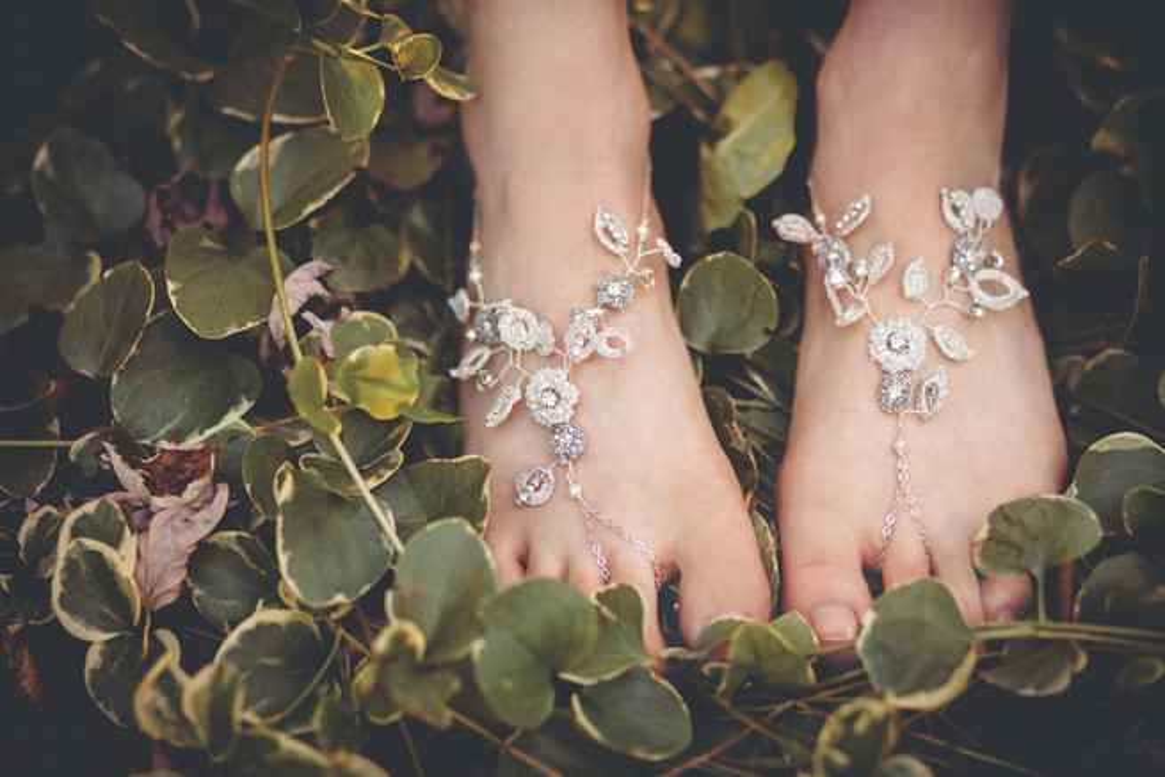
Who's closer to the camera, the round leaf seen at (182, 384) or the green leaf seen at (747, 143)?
The round leaf
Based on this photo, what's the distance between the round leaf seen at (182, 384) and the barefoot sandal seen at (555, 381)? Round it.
Roughly 13 cm
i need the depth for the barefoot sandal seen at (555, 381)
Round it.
Roughly 34 cm
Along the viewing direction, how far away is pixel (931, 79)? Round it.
Roughly 35 cm
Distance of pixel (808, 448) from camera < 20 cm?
No
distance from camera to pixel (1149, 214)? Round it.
Roughly 35 cm
